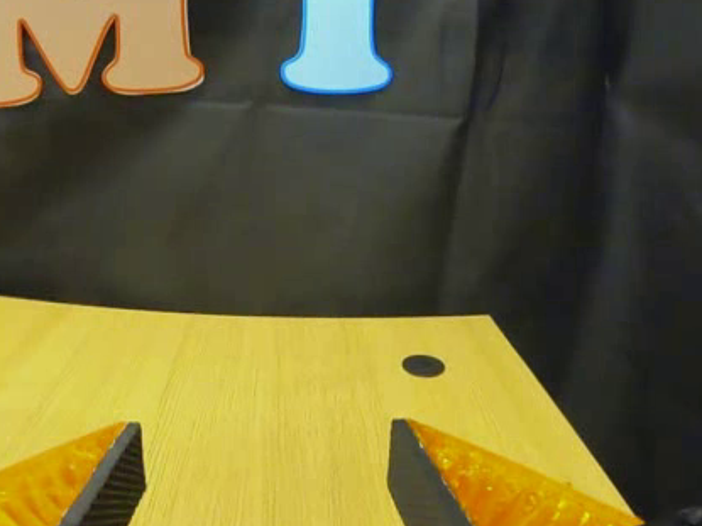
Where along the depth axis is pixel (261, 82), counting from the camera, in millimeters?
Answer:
It's 726 mm away.
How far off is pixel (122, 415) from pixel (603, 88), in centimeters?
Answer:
87.1 cm
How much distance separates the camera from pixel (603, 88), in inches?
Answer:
Roughly 32.1 in.
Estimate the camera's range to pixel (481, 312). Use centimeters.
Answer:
About 93.1 cm from the camera.
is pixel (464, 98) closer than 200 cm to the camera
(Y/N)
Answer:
Y
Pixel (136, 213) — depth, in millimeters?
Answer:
About 768 mm.
